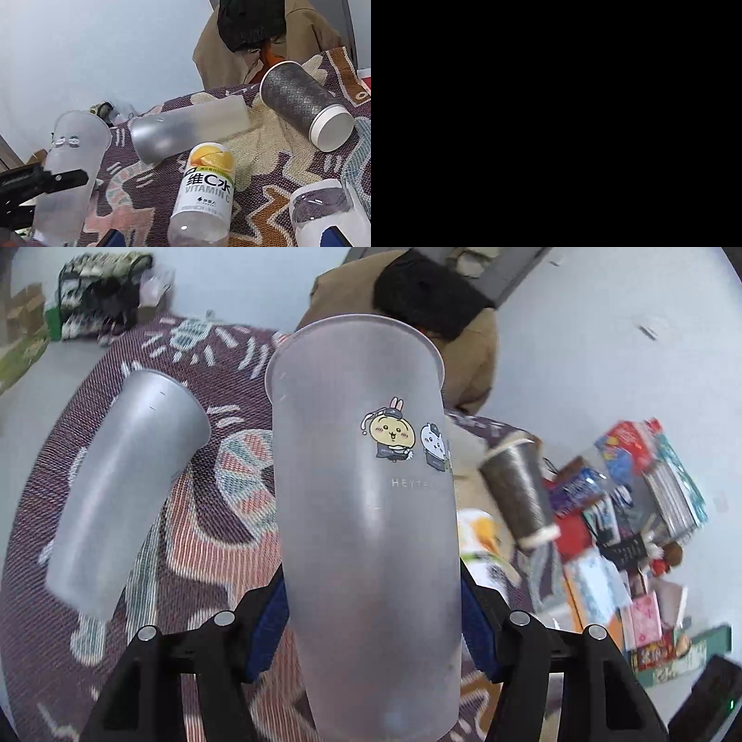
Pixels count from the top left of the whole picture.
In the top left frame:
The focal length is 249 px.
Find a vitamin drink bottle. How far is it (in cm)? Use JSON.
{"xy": [204, 200], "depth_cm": 24.6}
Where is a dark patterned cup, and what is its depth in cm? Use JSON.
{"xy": [303, 105], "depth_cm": 29.9}
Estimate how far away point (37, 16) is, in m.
1.310
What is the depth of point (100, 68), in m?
1.664
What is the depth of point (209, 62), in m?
0.971
